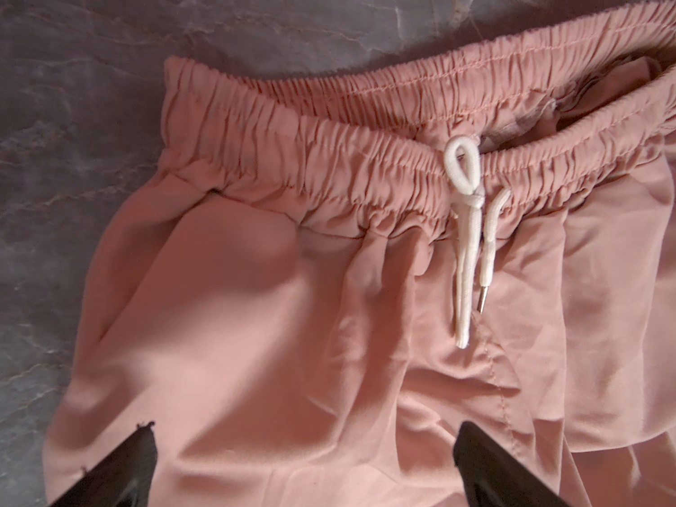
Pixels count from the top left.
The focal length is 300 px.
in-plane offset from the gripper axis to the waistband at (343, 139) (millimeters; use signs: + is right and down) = [17, -76]
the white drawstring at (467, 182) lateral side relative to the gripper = right
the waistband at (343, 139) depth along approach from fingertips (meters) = 0.07
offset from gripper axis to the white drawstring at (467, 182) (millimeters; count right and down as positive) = [73, -59]
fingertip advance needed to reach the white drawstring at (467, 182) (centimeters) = 7
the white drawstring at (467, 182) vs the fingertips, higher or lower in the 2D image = higher
